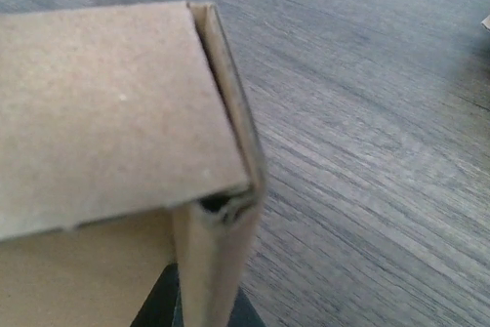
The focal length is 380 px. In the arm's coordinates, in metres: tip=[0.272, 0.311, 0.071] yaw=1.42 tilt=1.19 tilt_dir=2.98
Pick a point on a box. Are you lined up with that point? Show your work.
Box: at (70, 151)
Where the gripper would land if lowered straight down: (195, 288)
Offset right in the picture: about -0.017 m
Offset up in the picture: about -0.009 m, after correcting for the viewing angle (in raw pixels, the point is above the landing spot)
Picture right, in the arm's axes = (cos(yaw), sin(yaw)) = (cos(1.42), sin(1.42)) = (0.150, 0.989)
Picture up, in the arm's axes = (-sin(yaw), cos(yaw)) = (-0.989, 0.150)
Move = offset right * picture right + offset up * picture up = -0.017 * (0.150, 0.989) + (-0.009) * (-0.989, 0.150) = (0.006, -0.018) m
New position = tip + move = (0.272, 0.311) + (0.006, -0.018) = (0.278, 0.293) m
Distance to move = sqrt(0.006^2 + (-0.018)^2) = 0.019 m
Lined up (within 0.02 m)? 0.019 < 0.02, so yes
